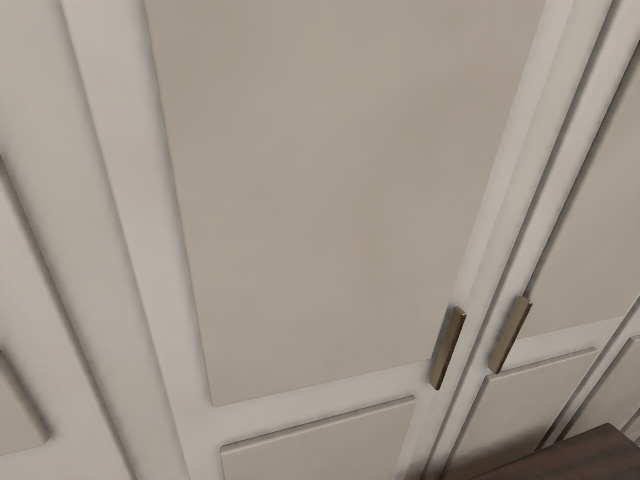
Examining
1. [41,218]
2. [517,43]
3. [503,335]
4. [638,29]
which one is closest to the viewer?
[41,218]

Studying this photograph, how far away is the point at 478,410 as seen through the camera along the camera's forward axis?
0.650 metres

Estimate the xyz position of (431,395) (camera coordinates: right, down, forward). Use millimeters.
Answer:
(255, 356, 584)

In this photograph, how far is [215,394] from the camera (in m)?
0.378

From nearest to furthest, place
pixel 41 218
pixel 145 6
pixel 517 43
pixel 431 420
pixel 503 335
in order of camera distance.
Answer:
pixel 145 6 → pixel 41 218 → pixel 517 43 → pixel 503 335 → pixel 431 420

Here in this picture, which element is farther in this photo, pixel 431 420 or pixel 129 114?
pixel 431 420

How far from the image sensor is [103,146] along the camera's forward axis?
23.6 cm

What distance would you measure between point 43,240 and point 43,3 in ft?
0.682

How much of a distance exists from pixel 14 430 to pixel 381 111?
57.5cm

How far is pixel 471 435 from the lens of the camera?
0.701 meters

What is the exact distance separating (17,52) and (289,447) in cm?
64.0

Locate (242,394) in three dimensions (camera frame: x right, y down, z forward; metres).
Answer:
(-0.119, 0.238, 0.393)

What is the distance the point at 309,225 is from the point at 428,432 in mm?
718

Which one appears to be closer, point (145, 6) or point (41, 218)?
point (145, 6)

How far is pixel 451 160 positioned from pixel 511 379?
2.034 feet

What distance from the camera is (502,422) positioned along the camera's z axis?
0.725 m

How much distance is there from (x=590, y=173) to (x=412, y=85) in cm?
36.7

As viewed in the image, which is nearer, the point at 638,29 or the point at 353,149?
the point at 353,149

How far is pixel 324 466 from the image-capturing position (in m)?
0.549

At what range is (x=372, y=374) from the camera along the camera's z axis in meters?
0.490

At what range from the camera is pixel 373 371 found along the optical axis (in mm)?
463

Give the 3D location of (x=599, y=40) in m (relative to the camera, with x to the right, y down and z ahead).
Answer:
(0.378, -0.270, 0.345)

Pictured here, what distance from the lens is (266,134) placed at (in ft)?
0.839
